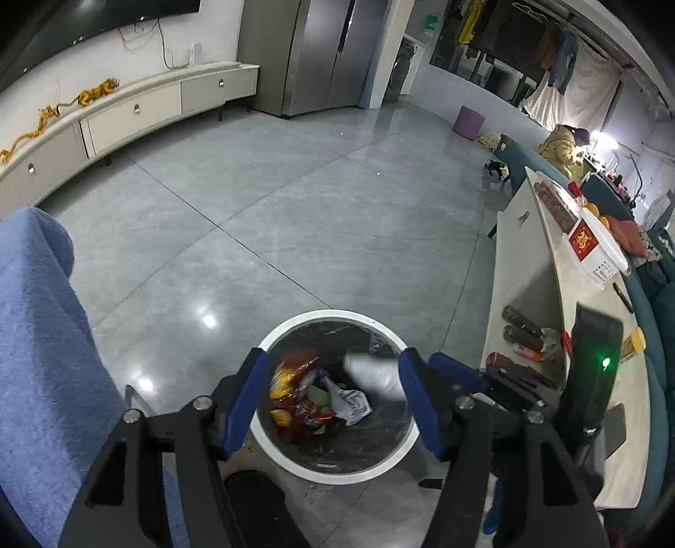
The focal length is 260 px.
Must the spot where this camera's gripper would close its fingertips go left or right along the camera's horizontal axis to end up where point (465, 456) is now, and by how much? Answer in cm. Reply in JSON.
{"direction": "right", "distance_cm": 4.0}

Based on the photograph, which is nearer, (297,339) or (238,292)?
(297,339)

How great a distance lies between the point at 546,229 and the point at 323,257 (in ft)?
2.16

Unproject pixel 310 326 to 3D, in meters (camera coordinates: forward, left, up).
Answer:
(0.382, 0.036, -0.063)

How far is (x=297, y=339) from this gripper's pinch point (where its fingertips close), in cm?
26.7

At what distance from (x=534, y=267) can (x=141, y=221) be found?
127.8 cm

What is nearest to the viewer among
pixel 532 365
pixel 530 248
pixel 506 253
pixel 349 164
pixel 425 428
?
pixel 425 428

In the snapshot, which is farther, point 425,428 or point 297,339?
point 297,339

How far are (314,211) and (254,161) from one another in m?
0.46

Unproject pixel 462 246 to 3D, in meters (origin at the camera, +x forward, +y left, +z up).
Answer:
(1.029, -0.562, 0.163)

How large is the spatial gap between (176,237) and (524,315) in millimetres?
1119

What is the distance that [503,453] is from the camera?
0.07 m

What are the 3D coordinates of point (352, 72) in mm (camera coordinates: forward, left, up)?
(1565, -144, 1704)

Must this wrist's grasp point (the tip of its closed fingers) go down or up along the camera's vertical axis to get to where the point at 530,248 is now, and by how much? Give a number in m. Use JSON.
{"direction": "up", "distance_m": 0.141}

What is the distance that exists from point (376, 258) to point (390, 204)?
1.172 feet

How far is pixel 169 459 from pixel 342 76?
2332mm

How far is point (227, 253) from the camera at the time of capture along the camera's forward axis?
2.445 feet

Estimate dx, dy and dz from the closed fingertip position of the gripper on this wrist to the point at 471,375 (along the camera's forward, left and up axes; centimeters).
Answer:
(4.4, -10.8, -3.8)

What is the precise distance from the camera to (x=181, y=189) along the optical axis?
88.4 cm

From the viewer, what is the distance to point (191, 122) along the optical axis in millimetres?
1310

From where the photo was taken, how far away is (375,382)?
0.43 metres

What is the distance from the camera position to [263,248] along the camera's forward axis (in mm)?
787

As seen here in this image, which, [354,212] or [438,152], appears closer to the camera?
[354,212]

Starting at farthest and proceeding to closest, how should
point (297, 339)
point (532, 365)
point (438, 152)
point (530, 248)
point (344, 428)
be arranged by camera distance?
point (438, 152) > point (530, 248) > point (532, 365) > point (344, 428) > point (297, 339)

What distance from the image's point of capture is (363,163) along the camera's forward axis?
128.0 cm

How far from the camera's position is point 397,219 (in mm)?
1027

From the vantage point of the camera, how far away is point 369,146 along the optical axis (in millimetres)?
1450
